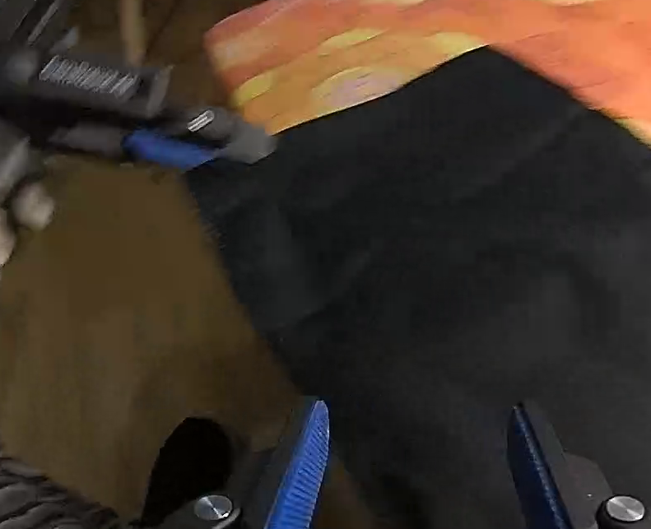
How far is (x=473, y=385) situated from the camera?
17.1 centimetres

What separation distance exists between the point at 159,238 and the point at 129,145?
2.000 feet

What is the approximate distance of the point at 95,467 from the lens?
1.938 feet

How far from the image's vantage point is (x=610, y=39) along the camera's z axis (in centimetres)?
29.6

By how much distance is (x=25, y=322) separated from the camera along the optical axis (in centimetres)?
76.6

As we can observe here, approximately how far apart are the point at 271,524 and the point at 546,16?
38.3cm

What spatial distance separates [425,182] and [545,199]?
5.7 centimetres

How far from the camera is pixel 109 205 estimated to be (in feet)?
2.87

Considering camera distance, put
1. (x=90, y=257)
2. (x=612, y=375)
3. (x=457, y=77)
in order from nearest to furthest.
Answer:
1. (x=612, y=375)
2. (x=457, y=77)
3. (x=90, y=257)

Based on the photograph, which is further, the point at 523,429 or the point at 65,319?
the point at 65,319

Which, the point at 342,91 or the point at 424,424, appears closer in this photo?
the point at 424,424

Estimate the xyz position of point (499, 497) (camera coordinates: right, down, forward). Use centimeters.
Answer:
(5.4, 7.6, 14.6)

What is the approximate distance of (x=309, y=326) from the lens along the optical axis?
0.20 meters

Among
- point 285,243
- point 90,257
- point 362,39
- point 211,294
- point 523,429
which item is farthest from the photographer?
point 90,257

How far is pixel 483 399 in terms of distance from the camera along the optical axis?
167 mm

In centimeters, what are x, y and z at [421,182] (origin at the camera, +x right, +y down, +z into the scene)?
(4.5, -3.9, 23.4)

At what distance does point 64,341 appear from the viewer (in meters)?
0.72

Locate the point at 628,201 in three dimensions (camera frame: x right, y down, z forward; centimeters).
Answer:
(13.9, -3.1, 20.4)

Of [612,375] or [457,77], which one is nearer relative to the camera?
[612,375]

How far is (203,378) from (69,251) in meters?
0.41

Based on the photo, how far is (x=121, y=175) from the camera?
91.5 centimetres

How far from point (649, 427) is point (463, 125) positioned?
6.97 inches

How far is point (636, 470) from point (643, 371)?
0.04 meters
